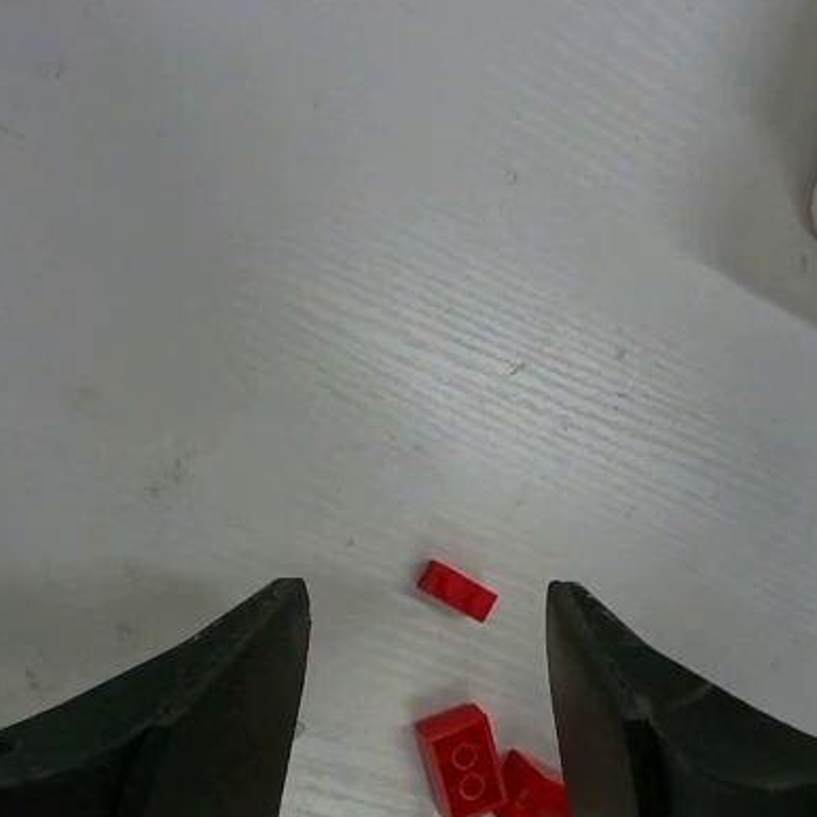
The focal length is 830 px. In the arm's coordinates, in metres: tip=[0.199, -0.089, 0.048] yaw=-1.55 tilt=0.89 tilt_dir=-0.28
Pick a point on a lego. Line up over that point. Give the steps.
Lego: at (458, 752)
Where the gripper would land: (376, 565)
Gap right in the image ≈ 0.018 m
Gap up in the image ≈ -0.044 m
Image right, in the arm's axes = (cos(yaw), sin(yaw)) = (cos(-1.55), sin(-1.55)) = (0.021, -1.000)
Image up, in the arm's axes = (-sin(yaw), cos(yaw)) = (1.000, 0.021)
Move = gap right × image right + gap up × image up = 0.018 × (0.021, -1.000) + (-0.044) × (1.000, 0.021) = (-0.044, -0.019) m
Target = tip + move = (0.199, -0.089) + (-0.044, -0.019) = (0.155, -0.108) m
Distance to move = √((-0.044)² + (-0.019)²) = 0.048 m
Lined up before moving (within 0.02 m)? 0.048 ≥ 0.02, so no
